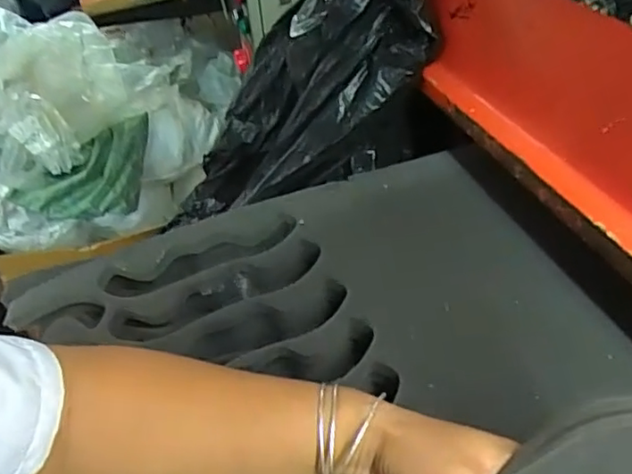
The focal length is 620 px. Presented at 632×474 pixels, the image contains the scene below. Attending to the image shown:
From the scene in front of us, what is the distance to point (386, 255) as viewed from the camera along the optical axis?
57.8cm

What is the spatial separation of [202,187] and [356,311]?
0.609 metres

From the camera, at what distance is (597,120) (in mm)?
488

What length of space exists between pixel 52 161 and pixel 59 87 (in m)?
0.167

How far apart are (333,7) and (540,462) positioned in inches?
21.60

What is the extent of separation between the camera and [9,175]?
1241 millimetres

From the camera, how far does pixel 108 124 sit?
131.2 centimetres

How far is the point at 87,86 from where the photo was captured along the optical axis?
126.2cm

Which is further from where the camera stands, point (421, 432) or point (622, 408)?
point (421, 432)

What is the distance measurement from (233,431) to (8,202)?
42.46 inches

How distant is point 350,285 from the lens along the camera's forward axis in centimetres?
55.6

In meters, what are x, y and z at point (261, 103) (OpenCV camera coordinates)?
(-0.074, -0.180, 0.824)

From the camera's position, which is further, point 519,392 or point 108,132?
point 108,132

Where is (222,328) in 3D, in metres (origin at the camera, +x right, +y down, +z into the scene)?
(-0.083, 0.081, 0.546)

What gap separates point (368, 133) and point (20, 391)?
47.8 centimetres

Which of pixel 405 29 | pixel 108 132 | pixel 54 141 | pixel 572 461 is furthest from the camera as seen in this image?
pixel 108 132

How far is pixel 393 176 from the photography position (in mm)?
669

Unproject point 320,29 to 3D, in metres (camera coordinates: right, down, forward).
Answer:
(0.005, -0.240, 0.707)

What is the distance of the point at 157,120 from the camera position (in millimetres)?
1416

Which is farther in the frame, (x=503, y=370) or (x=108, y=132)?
(x=108, y=132)

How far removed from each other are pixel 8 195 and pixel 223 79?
1.939 ft

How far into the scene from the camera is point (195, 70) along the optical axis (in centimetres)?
155.5

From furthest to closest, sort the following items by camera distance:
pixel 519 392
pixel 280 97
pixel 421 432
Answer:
pixel 280 97
pixel 519 392
pixel 421 432
